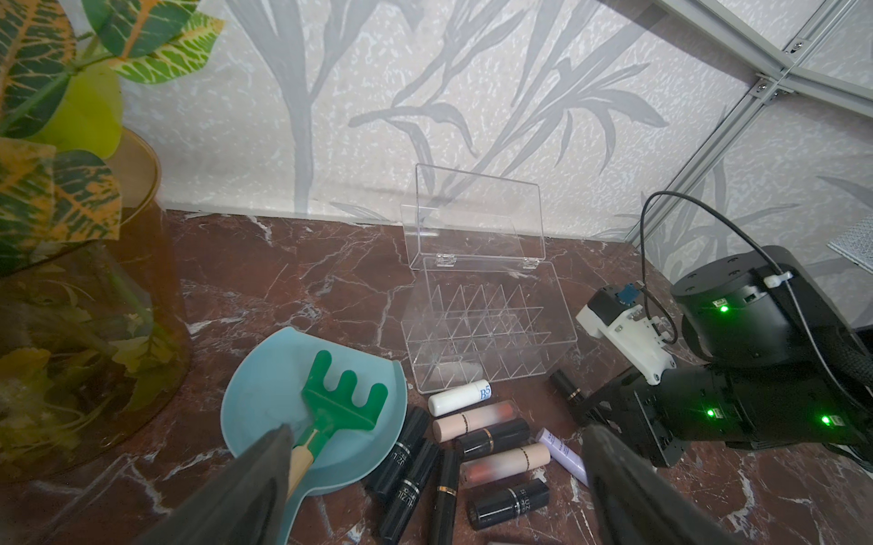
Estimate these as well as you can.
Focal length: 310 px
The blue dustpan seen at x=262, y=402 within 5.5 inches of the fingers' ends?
No.
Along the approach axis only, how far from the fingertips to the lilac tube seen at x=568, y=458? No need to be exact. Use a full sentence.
Ignoring sideways offset, the lilac tube seen at x=568, y=458 is ahead of the fingertips along the gripper's pointing direction by 13 centimetres.
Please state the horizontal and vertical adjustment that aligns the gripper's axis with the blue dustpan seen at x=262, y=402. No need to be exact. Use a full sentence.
The alignment correction needed for the blue dustpan seen at x=262, y=402 in the gripper frame is 15 centimetres left and 12 centimetres down.
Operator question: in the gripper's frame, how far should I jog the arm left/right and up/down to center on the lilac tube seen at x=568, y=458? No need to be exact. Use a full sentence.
The in-plane displacement from the gripper axis to the lilac tube seen at x=568, y=458 amounts to 13 centimetres right and 21 centimetres down.
